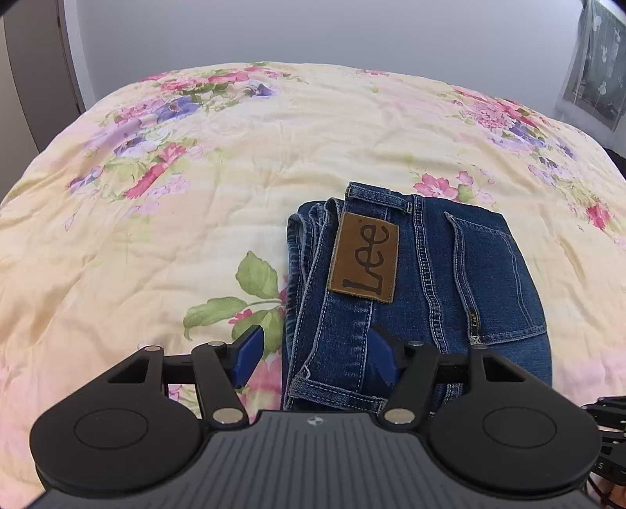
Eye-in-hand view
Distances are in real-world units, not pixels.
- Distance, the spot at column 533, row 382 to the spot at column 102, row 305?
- around 30.8 centimeters
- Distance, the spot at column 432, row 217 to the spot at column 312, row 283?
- around 13.9 centimeters
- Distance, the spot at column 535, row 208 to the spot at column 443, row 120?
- around 27.4 centimeters
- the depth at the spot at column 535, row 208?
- around 36.7 centimeters
